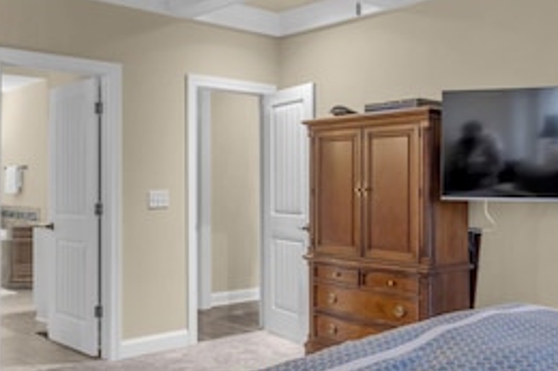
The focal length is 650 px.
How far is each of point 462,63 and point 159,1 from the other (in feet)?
7.47

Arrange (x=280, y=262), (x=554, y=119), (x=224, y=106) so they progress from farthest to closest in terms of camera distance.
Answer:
(x=224, y=106) > (x=280, y=262) > (x=554, y=119)

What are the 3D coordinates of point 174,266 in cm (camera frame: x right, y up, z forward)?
(-85, -66, 518)

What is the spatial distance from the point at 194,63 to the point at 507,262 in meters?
2.83

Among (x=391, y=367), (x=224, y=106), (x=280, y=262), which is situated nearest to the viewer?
(x=391, y=367)

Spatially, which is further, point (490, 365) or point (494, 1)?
point (494, 1)

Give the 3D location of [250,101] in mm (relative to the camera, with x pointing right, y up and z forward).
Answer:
(-355, 967, 7603)

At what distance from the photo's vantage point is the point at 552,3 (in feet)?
13.6

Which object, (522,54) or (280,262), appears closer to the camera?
(522,54)

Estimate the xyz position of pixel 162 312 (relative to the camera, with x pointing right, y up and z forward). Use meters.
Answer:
(-0.94, -1.01, 5.09)

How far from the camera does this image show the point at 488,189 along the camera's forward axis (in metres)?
4.02

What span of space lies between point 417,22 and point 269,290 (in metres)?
2.57

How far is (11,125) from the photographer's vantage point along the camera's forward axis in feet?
28.9

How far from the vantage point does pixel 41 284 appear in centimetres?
615

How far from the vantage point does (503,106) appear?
13.1 feet

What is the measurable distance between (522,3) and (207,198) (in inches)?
157

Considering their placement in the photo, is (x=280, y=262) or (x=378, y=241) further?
(x=280, y=262)

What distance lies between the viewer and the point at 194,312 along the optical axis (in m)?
5.31

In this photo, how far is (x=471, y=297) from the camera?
4.47 m

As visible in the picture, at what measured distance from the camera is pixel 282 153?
569cm

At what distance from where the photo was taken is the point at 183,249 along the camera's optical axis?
5.24 meters

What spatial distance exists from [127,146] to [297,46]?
1.82 meters

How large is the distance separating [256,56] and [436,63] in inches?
66.8
